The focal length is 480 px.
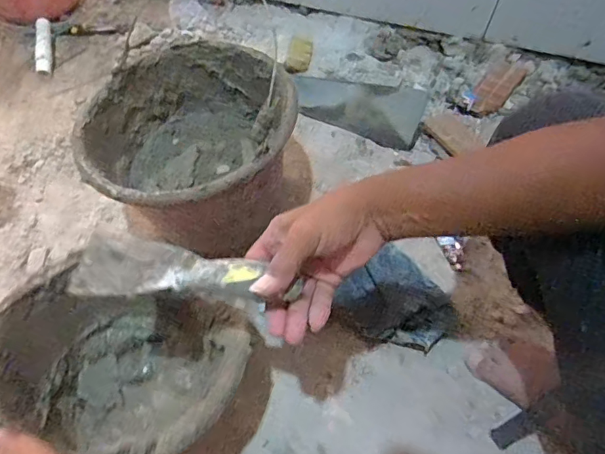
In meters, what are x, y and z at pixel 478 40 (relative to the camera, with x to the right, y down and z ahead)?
(0.357, -0.377, 0.964)

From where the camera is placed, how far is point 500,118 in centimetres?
89.7

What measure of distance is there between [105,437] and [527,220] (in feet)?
1.600

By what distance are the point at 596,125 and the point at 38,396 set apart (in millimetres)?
589

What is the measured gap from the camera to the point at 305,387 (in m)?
0.627

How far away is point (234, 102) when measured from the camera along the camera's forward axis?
29.21 inches

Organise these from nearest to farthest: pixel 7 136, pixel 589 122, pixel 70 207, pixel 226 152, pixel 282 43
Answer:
1. pixel 589 122
2. pixel 226 152
3. pixel 70 207
4. pixel 7 136
5. pixel 282 43

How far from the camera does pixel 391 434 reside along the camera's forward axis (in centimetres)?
61.0

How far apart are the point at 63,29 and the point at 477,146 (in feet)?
2.925

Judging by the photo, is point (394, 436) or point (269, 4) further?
point (269, 4)

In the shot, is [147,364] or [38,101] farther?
[38,101]

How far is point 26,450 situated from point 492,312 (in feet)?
1.970

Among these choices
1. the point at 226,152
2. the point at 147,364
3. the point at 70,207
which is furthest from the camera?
the point at 70,207

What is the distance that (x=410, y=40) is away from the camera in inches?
39.27

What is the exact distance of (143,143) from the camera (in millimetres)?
725

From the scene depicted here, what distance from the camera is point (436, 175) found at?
0.383 m

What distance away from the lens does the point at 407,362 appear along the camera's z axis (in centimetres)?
66.6

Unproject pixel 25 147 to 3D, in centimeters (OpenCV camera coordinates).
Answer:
(-48.8, -14.0, 84.8)

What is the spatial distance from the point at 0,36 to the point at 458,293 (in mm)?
1035

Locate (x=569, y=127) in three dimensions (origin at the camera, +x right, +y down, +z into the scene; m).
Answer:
(0.205, -0.077, 0.365)

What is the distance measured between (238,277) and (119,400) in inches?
11.96

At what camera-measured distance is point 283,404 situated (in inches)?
23.86

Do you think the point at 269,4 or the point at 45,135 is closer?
the point at 45,135
